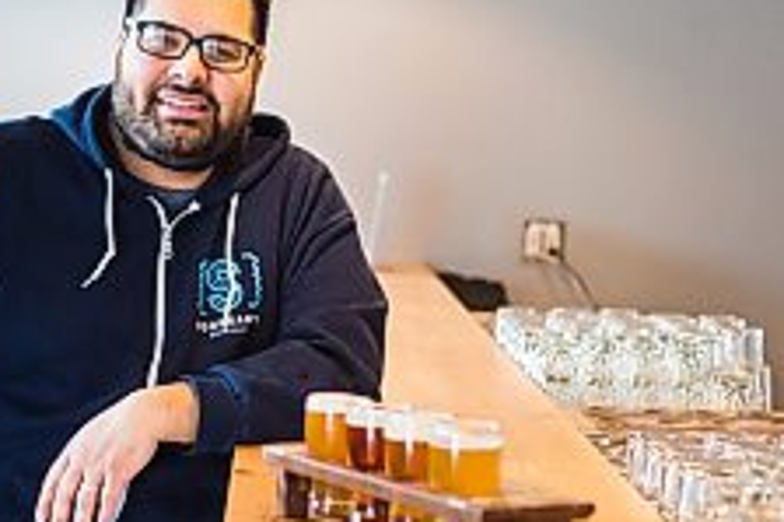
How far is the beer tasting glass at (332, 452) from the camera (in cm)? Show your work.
Opposite edges: (337, 393), (327, 512)
Actual span ≈ 14.7 cm
Span in pixels = √((337 − 327)² + (512 − 393)²) = 119 px
Focal length ≈ 2510 px
Depth = focal length × actual span / span in pixels = 2510 × 14.7 / 119 = 310.1 cm
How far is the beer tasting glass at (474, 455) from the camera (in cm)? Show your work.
Opposite edges: (478, 421), (476, 499)
Actual span ≈ 9.0 cm
Span in pixels = √((478 − 476)² + (499 − 421)²) = 78 px
Depth = focal length × actual span / span in pixels = 2510 × 9.0 / 78 = 289.6 cm
